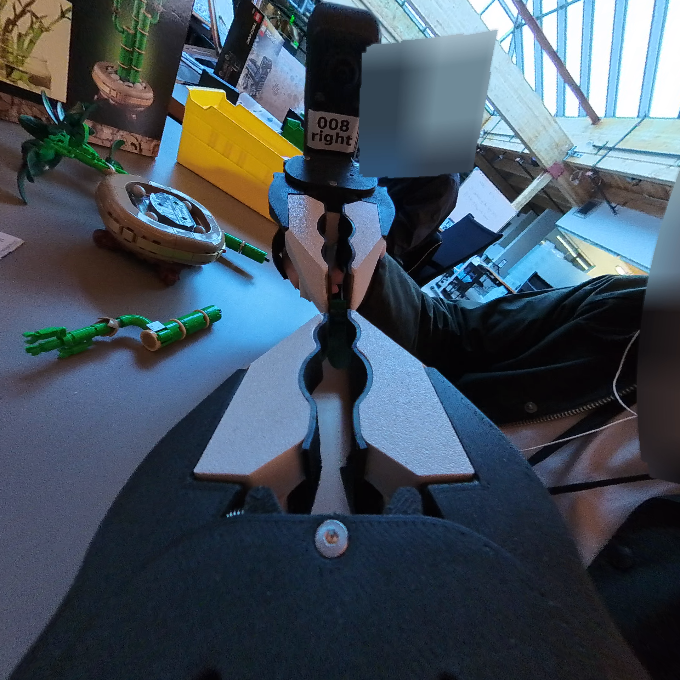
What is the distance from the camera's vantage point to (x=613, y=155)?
4.582 m

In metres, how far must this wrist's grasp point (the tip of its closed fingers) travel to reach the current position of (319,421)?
0.145

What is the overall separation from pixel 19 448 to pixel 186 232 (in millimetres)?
182

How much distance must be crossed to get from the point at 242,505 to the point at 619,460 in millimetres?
367

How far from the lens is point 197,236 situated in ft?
0.825

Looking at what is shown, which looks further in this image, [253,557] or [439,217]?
[439,217]

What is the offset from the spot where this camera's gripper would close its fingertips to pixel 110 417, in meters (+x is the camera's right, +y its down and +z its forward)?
(-0.134, 0.060, 0.015)

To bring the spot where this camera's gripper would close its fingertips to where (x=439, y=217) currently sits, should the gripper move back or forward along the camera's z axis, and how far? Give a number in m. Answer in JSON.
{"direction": "forward", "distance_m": 0.939}

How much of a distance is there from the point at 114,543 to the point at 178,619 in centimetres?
2.2

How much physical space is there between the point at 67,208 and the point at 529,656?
0.383m

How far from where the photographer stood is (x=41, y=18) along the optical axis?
0.845 ft

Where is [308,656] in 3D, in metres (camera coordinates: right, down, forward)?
(-0.004, 0.043, 0.038)

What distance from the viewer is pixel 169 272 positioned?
257mm

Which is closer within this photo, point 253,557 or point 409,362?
point 253,557

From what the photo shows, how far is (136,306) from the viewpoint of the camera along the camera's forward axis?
9.07 inches

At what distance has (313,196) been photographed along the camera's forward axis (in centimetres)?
21.3

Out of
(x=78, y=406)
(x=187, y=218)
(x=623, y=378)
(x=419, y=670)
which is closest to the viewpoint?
(x=419, y=670)

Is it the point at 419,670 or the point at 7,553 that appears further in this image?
the point at 7,553

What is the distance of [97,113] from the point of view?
13.10 inches

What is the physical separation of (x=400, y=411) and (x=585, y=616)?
4.7 cm

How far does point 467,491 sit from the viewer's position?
0.200 ft

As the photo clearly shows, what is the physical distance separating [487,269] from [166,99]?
4818 mm

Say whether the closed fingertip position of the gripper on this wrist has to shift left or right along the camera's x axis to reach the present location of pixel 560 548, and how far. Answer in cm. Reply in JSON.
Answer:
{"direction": "right", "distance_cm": 4.1}

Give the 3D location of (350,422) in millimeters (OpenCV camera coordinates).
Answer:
(11, 83, 288)

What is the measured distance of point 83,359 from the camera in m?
0.180

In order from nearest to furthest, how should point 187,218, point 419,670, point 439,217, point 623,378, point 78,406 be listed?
point 419,670
point 78,406
point 187,218
point 623,378
point 439,217

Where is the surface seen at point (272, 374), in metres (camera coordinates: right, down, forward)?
(-0.022, 0.011, 0.093)
